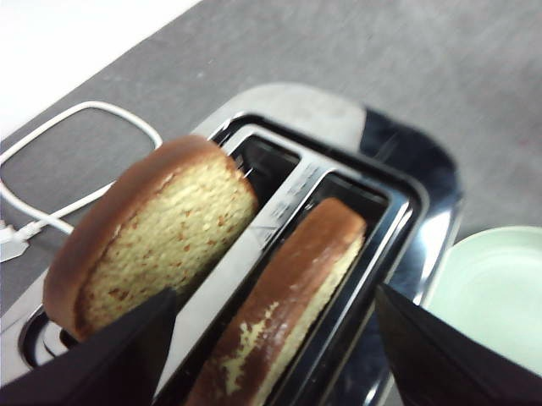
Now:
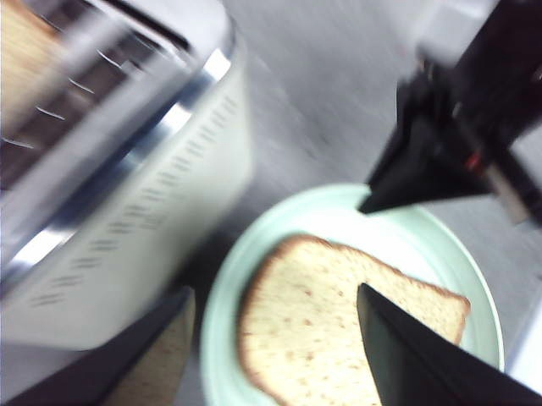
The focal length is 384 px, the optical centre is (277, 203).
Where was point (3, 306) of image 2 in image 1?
out of view
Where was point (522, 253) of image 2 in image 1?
out of view
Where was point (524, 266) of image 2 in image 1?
out of view
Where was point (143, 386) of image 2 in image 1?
on the gripper
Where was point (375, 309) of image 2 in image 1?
on the gripper
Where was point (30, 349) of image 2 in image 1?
out of view
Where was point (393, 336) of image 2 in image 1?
on the gripper
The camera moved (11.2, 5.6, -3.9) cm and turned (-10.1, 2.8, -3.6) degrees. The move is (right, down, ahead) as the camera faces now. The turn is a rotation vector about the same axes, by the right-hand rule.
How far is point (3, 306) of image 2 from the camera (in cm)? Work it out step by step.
Same point in image 1: out of view, so can't triangulate
Estimated depth: about 18.7 cm
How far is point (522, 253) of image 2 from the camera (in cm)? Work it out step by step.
Same point in image 1: out of view, so can't triangulate
Estimated depth: about 37.9 cm
